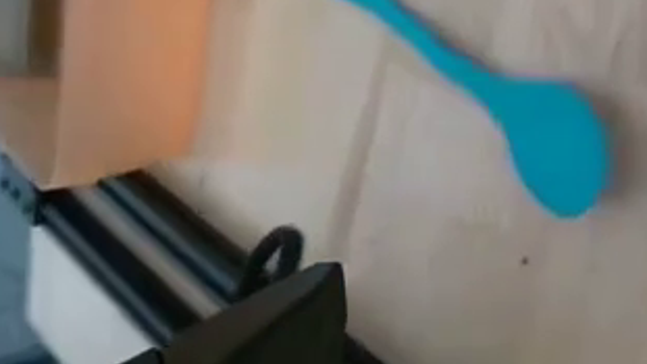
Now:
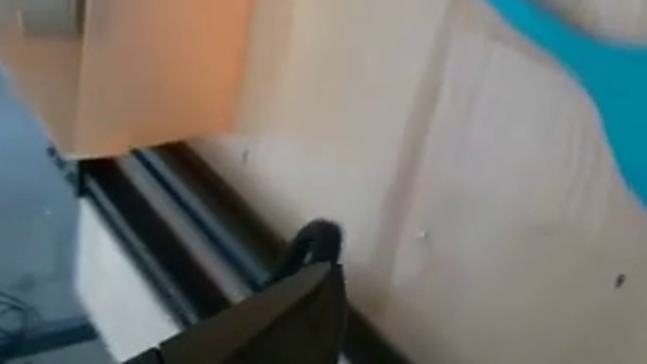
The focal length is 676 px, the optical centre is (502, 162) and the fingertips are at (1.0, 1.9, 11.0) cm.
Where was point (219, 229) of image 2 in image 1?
[184, 246]
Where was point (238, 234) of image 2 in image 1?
[201, 249]
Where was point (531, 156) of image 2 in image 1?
[453, 168]
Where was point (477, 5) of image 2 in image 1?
[405, 50]
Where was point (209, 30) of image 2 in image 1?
[170, 70]
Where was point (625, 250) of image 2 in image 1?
[526, 237]
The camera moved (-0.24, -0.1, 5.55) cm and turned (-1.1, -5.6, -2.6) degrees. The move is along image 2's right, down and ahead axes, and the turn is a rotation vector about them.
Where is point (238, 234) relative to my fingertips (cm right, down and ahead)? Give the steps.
Same point in image 1: (201, 249)
Lens distortion: small
Corrected for the turn = (201, 249) rotated by (1.1, 5.6, 2.6) degrees = (274, 221)
Shift in x = 274 - 238 = 36 px
Pixels from centre = 274 - 502 = -228 px
Depth = (focal length * move right - pixels from centre * move ahead) / shift = (676 * (-0.24) - (-228) * 5.55) / 36 = (-162.24 - (-1265.4)) / 36 = 1103.16 / 36 = 30.6 cm
Right of the camera = (x - centre x) * depth / focal length = (238 - 502) * 30.6 / 676 = -12.0 cm
Down from the camera = (y - centre y) * depth / focal length = (234 - 162) * 30.6 / 676 = 3.3 cm
From the fingertips = (right, down, depth) - fingertips = (-12.0, 3.3, 30.6) - (1.0, 1.9, 11.0) = (-13.0, 1.4, 19.6) cm
Would closing now pinch that exact spot? no
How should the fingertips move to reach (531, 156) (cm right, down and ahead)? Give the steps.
Same point in image 1: (453, 168)
Lens distortion: small
Corrected for the turn = (453, 168) rotated by (1.1, 5.6, 2.6) degrees = (519, 154)
Shift in x = 519 - 531 = -12 px
Pixels from centre = 519 - 502 = 17 px
Depth = (focal length * move right - pixels from centre * move ahead) / shift = (676 * (-0.24) - 17 * 5.55) / (-12) = (-162.24 - 94.35) / (-12) = -256.59 / (-12) = 21.4 cm
Right of the camera = (x - centre x) * depth / focal length = (531 - 502) * 21.4 / 676 = 0.9 cm
Down from the camera = (y - centre y) * depth / focal length = (156 - 162) * 21.4 / 676 = -0.2 cm
From the fingertips = (right, down, depth) - fingertips = (0.9, -0.2, 21.4) - (1.0, 1.9, 11.0) = (-0.1, -2.1, 10.4) cm
Would closing now pinch that exact spot? no
